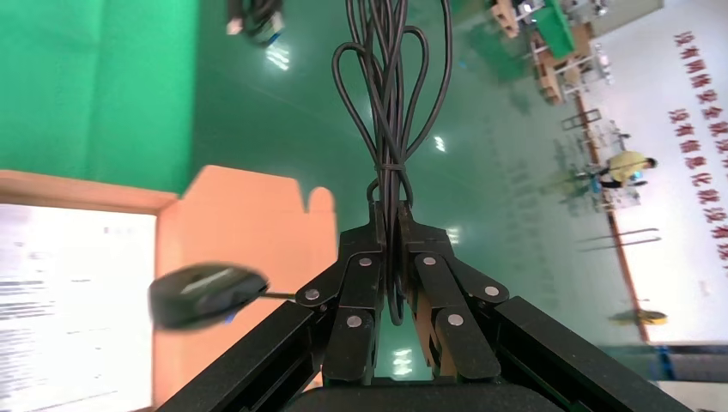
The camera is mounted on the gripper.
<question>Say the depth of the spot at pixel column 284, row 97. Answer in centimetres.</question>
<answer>about 67.2cm</answer>
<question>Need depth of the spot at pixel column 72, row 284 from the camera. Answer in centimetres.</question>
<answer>about 36.5cm</answer>
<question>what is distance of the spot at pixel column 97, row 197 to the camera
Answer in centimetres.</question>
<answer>about 37.3cm</answer>
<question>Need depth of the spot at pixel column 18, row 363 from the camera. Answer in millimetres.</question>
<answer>about 325mm</answer>
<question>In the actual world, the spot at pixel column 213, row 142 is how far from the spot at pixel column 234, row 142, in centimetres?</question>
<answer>about 3.5cm</answer>
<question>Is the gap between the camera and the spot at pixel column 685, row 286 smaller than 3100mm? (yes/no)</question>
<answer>no</answer>
